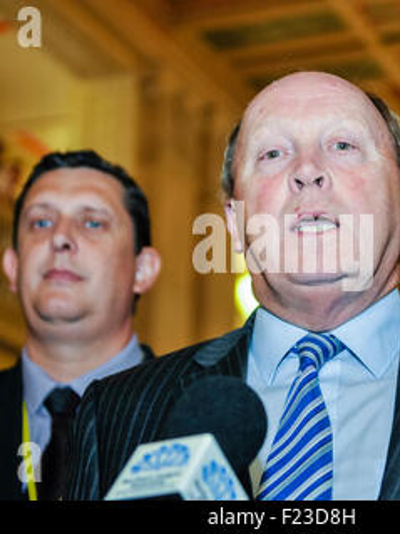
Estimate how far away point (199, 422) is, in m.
1.234
